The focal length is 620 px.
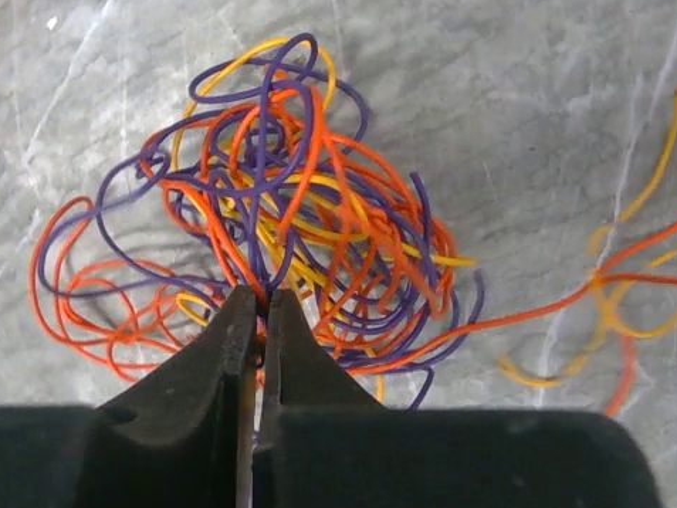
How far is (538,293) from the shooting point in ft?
0.640

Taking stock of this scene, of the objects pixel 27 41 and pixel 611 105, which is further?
pixel 27 41

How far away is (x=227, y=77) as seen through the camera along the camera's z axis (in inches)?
7.38

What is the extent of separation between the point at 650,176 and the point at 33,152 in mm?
198

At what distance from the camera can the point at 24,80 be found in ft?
0.652

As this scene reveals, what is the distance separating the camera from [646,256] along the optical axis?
0.186 metres

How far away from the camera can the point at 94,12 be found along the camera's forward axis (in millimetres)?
187

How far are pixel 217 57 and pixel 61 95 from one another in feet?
0.190

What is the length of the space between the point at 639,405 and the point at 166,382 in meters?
0.168

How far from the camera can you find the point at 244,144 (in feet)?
0.624

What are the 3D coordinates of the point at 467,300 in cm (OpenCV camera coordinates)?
(4.0, 1.4, 20.0)

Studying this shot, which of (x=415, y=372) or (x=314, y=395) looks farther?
(x=415, y=372)

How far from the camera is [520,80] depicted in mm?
175

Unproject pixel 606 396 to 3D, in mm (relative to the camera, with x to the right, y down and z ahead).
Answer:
(84, 44, 203)

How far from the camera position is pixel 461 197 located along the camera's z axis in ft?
0.620

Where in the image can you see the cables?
[285,216]

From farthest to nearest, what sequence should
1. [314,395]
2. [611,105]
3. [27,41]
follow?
1. [27,41]
2. [611,105]
3. [314,395]

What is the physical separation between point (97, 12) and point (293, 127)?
75 millimetres
